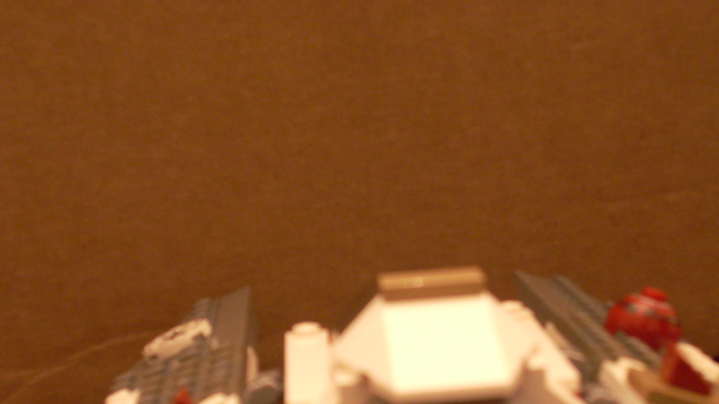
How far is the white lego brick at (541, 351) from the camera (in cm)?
29.2
